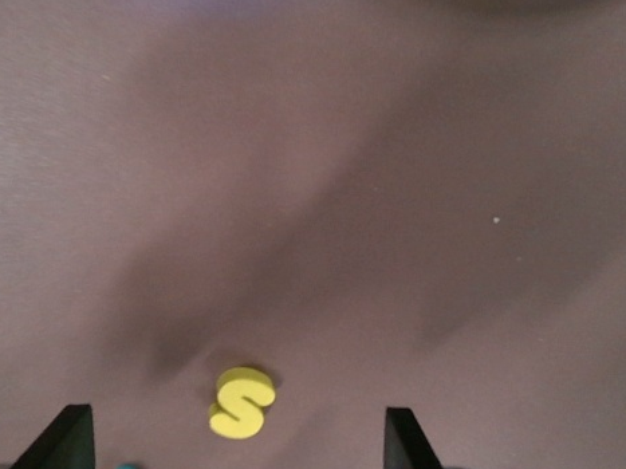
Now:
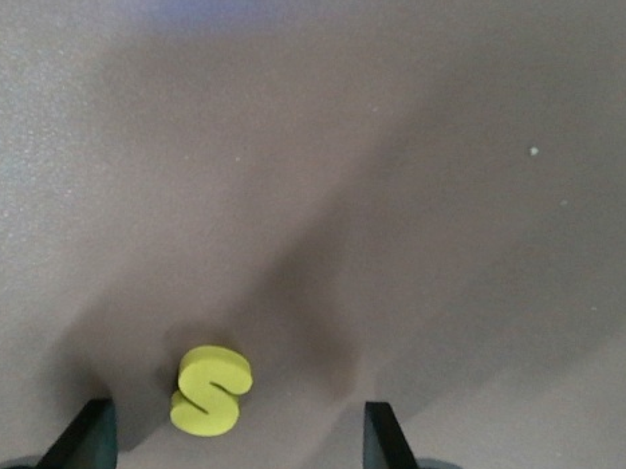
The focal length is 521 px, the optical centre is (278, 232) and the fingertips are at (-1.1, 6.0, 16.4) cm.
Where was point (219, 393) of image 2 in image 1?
[248, 405]
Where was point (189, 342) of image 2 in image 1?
[225, 363]
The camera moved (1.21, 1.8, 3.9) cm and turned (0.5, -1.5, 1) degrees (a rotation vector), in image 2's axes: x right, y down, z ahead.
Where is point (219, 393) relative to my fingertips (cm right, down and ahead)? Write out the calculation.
Same point in image 1: (248, 405)
Lens distortion: small
With the camera's turn undone = (248, 405) rotated by (-0.5, 1.5, -1) degrees = (265, 410)
Parallax in x = 265 - 219 = 46 px
Pixels from centre = 265 - 278 = -13 px
Depth = (focal length * move right - pixels from centre * move ahead) / parallax = (521 * 1.21 - (-13) * 3.9) / 46 = (630.41 - (-50.7)) / 46 = 681.11 / 46 = 14.8 cm
Right of the camera = (x - centre x) * depth / focal length = (219 - 278) * 14.8 / 521 = -1.7 cm
Down from the camera = (y - centre y) * depth / focal length = (393 - 232) * 14.8 / 521 = 4.6 cm
Offset = (right, down, depth) - fingertips = (-1.7, 4.6, 14.8) - (-1.1, 6.0, 16.4) = (-0.6, -1.4, -1.6) cm
Between the fingers? maybe
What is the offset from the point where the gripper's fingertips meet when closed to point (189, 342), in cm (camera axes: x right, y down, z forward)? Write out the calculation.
Same point in image 1: (225, 363)
Lens distortion: small
With the camera's turn undone = (225, 363) rotated by (-0.5, 1.5, -1) degrees = (241, 368)
Parallax in x = 241 - 189 = 52 px
Pixels from centre = 241 - 278 = -37 px
Depth = (focal length * move right - pixels from centre * move ahead) / parallax = (521 * 1.21 - (-37) * 3.9) / 52 = (630.41 - (-144.3)) / 52 = 774.71 / 52 = 14.9 cm
Right of the camera = (x - centre x) * depth / focal length = (189 - 278) * 14.9 / 521 = -2.5 cm
Down from the camera = (y - centre y) * depth / focal length = (342 - 232) * 14.9 / 521 = 3.1 cm
Offset = (right, down, depth) - fingertips = (-2.5, 3.1, 14.9) - (-1.1, 6.0, 16.4) = (-1.4, -2.9, -1.5) cm
Between the fingers? no
